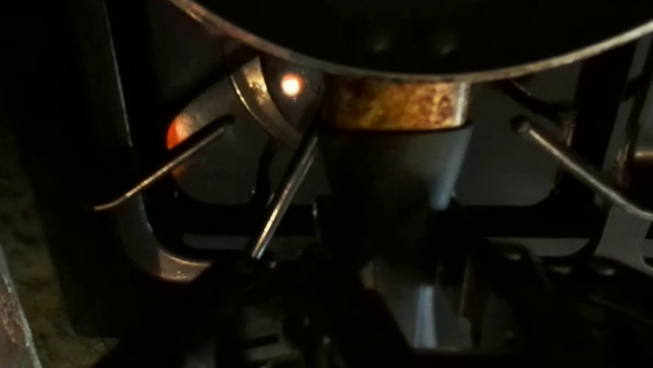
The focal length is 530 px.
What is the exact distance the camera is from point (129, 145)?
0.212m

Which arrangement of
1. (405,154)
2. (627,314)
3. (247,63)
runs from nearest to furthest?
1. (627,314)
2. (405,154)
3. (247,63)

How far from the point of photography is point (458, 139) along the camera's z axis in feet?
0.461

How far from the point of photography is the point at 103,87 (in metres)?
0.200

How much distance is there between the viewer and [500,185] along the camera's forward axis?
288 millimetres

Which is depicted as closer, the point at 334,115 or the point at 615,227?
the point at 334,115

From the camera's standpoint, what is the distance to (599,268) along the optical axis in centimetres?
12.4

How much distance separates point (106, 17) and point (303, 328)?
13.7cm

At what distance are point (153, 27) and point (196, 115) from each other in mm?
47

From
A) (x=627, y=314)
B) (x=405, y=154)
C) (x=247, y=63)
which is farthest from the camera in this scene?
(x=247, y=63)

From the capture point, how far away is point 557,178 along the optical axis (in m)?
0.285

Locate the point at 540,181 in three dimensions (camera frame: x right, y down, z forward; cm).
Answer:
(11.0, -0.1, 28.7)

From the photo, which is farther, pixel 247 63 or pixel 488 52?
pixel 247 63

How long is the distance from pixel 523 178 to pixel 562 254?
0.044 meters

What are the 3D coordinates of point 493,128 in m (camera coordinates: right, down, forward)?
(0.084, -0.028, 0.278)

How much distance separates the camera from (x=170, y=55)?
0.816 ft

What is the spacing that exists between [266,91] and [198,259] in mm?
88

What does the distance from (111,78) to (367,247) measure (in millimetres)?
121

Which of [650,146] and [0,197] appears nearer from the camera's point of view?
[650,146]

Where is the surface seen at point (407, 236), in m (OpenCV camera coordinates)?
(0.022, 0.014, 0.150)

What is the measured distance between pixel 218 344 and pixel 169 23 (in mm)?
183

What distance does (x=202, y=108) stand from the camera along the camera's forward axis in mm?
263

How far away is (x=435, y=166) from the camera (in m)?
0.142
